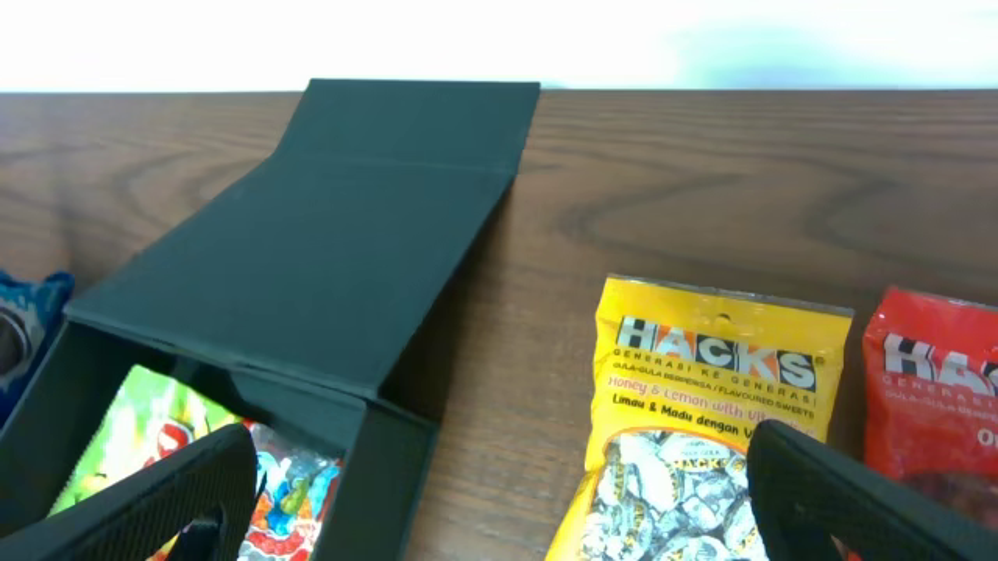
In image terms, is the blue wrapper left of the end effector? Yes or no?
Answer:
yes
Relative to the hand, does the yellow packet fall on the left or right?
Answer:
right
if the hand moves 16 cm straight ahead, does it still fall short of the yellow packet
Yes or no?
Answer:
no
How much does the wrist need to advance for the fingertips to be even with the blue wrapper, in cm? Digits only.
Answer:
24.1
